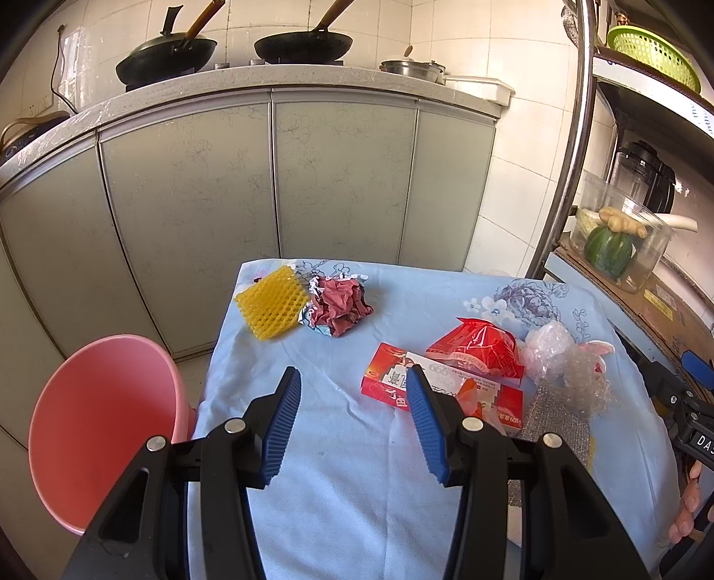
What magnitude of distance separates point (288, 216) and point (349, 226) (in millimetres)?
183

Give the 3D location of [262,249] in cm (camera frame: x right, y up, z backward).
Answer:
(-24.1, 10.6, -68.0)

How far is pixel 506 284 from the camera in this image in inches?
13.20

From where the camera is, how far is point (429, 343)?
27.1cm

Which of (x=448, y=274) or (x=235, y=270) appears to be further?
(x=235, y=270)

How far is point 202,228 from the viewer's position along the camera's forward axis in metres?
0.567

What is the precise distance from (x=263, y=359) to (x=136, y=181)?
520 mm

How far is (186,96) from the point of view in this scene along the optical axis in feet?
1.220

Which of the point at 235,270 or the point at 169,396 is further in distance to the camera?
the point at 235,270

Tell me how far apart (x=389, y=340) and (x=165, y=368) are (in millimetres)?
224

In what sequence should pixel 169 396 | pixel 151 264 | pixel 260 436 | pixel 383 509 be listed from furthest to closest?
pixel 151 264, pixel 169 396, pixel 383 509, pixel 260 436

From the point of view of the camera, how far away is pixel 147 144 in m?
0.392

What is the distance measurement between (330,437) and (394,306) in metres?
0.164

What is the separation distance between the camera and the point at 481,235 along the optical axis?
1038 millimetres

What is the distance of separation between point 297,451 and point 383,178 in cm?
71.0

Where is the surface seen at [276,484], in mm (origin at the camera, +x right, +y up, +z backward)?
(-55, -133, -151)

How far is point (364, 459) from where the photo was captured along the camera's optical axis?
0.570ft

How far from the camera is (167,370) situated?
20.9 cm

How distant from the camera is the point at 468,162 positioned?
0.831m

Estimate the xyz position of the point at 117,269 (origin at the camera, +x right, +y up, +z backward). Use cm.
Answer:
(-57.9, 5.7, -48.6)

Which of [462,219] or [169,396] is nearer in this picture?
[169,396]

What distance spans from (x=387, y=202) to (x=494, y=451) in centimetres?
78.5

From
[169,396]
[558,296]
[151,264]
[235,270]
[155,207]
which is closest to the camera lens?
[169,396]
